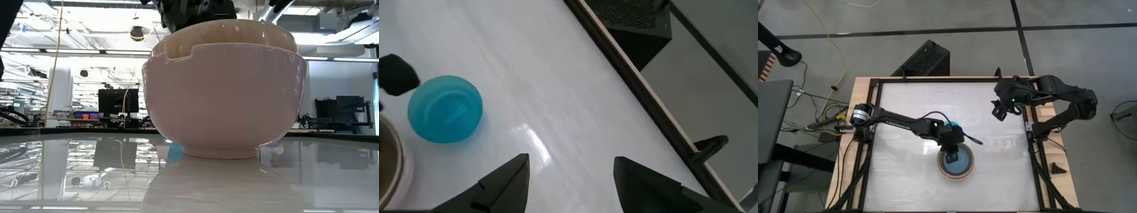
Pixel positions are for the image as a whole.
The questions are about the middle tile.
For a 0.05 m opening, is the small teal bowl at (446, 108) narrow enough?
no
